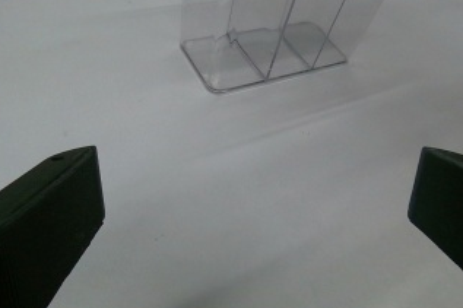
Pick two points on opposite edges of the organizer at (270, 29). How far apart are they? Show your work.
Actual size ≈ 13.2 cm
Edge pixels: (181, 35), (361, 35)
Size in the image = 361 - 181 = 180 px
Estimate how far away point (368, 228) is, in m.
0.171
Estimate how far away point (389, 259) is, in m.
0.163
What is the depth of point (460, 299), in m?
0.157
